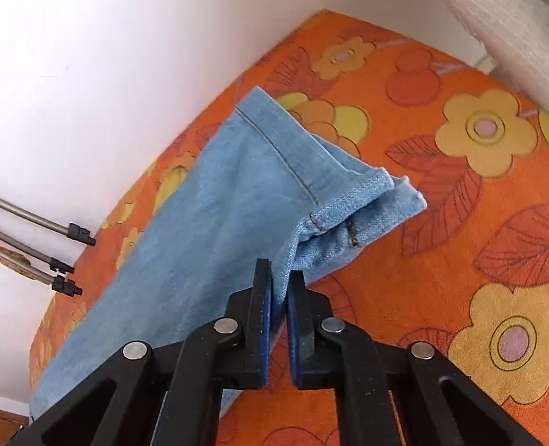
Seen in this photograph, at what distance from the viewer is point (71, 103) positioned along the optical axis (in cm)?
28.4

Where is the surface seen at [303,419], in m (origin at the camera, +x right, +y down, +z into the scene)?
(0.017, 0.118, 0.145)

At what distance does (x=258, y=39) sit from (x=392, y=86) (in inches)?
8.07

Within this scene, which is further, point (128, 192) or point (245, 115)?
point (128, 192)

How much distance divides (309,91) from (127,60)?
0.737ft

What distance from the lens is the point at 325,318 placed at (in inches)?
3.43

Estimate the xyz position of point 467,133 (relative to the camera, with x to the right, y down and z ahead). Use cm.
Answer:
(12.3, -5.4, 15.0)

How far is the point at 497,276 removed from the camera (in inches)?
4.55

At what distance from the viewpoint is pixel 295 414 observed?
14.9 cm

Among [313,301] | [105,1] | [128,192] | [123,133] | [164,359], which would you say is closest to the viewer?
[164,359]

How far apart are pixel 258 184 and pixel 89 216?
0.340 m

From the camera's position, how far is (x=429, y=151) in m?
0.163

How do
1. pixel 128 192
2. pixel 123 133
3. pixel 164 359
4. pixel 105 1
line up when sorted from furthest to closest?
pixel 128 192 > pixel 123 133 > pixel 105 1 > pixel 164 359

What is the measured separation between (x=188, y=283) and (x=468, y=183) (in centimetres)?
21.5

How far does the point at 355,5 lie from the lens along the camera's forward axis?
310 mm

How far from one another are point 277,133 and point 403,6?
0.329 metres

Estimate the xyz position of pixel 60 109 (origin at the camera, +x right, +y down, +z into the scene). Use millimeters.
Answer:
(-279, -139, 281)

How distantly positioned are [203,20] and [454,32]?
1.449 feet

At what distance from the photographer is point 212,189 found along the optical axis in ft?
0.849

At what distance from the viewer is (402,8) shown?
325 millimetres

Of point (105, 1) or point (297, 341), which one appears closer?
point (297, 341)

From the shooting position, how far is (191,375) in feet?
0.196
